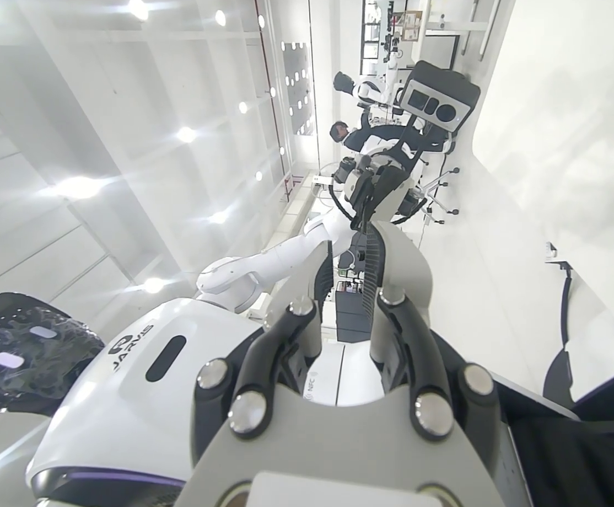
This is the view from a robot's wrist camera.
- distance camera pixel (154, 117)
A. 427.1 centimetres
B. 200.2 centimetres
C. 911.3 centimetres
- A.
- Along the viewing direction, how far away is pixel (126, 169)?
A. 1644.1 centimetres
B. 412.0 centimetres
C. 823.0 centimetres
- B.
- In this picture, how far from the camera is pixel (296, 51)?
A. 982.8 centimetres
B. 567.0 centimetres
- B.
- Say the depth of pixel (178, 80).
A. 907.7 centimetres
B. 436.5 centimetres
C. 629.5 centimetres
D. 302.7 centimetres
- B.
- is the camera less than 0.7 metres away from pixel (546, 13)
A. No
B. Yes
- B.
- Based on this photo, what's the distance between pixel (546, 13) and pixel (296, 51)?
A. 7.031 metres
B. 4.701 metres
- A.
